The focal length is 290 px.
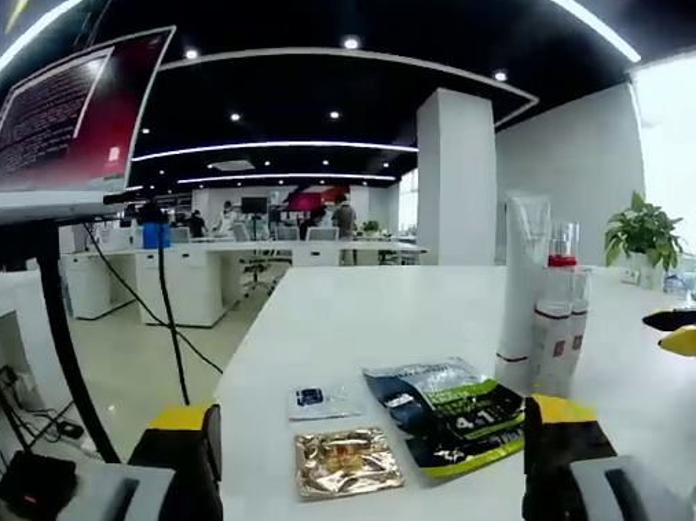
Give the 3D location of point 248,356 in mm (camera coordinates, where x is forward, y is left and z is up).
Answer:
(311, 117, -110)

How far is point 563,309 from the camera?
0.620 ft

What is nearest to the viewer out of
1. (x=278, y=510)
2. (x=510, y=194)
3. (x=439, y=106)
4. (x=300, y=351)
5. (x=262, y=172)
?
(x=278, y=510)

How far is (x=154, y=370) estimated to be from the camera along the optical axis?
4.715ft

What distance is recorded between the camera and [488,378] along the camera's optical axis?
240 millimetres

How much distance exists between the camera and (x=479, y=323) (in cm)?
42.7

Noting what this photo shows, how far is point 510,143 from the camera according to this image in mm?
2954

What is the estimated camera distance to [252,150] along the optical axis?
459.5cm

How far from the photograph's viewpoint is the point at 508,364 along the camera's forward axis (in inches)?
8.82

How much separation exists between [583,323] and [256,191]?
5215 mm

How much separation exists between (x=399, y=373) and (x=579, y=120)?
10.289 ft

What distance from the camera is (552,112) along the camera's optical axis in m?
2.253

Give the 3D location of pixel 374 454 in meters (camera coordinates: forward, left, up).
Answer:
(0.161, -0.016, -0.127)

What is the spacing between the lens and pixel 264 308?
51.6 centimetres

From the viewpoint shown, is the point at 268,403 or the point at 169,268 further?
the point at 169,268

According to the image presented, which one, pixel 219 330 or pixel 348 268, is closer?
pixel 348 268

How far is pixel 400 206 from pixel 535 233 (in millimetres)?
4576

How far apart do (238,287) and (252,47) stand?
2.404 meters

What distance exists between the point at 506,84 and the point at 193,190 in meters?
5.123

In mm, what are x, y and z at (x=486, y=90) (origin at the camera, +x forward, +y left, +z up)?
(2447, -1423, 1837)

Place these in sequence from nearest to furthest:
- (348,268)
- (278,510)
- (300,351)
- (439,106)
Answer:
(278,510) → (300,351) → (348,268) → (439,106)

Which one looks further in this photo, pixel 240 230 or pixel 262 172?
pixel 262 172

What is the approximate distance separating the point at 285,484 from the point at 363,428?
0.078m
